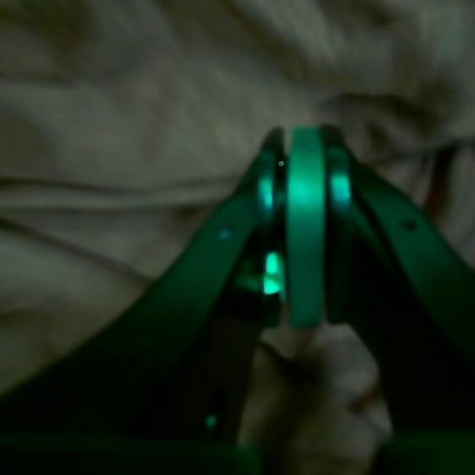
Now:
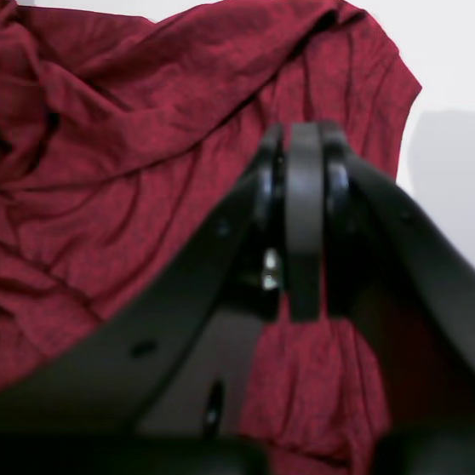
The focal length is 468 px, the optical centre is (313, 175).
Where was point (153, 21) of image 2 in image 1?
out of view
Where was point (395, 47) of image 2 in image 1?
out of view
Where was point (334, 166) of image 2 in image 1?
on the gripper
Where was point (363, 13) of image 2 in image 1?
out of view
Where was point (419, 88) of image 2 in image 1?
out of view
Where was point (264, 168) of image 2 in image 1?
on the gripper
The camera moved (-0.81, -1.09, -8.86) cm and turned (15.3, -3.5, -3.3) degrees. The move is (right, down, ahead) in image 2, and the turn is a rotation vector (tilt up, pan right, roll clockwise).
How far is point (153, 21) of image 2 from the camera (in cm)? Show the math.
Match in image 1: out of view, so can't triangulate
Depth ≈ 25.1 cm
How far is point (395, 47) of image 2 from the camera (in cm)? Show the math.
Match in image 1: out of view, so can't triangulate
Depth ≈ 21.5 cm
